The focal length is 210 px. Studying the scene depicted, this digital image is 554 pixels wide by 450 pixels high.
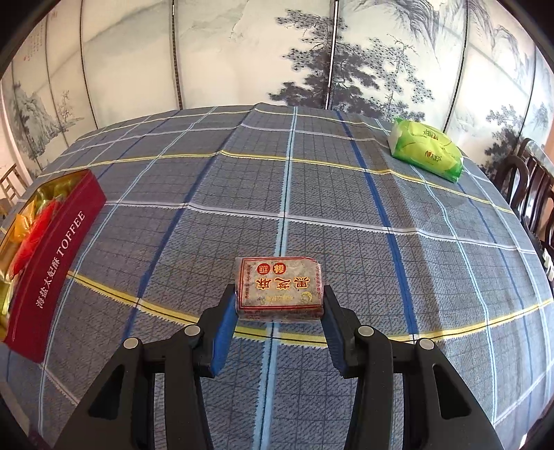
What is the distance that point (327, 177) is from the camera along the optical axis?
23.8cm

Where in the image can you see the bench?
[512, 178]

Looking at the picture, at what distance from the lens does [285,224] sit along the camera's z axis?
0.19m

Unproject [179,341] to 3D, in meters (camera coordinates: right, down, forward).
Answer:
(-0.037, 0.040, 0.067)

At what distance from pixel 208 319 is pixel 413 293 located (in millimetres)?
150

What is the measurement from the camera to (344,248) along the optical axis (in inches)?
6.69

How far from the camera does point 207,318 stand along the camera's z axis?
0.08m

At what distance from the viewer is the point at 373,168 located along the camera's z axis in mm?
259

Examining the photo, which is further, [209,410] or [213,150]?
[213,150]

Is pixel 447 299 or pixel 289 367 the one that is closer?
pixel 289 367

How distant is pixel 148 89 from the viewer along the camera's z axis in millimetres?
513

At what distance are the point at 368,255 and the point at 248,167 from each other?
0.555ft

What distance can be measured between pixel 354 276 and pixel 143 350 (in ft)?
0.47

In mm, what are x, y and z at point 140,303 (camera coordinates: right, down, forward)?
(-103, 51, 129)

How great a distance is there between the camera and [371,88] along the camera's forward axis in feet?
1.59

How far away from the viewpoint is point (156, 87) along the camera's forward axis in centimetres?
51.2

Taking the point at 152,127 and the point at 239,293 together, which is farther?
the point at 152,127

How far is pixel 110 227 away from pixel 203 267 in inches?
5.17
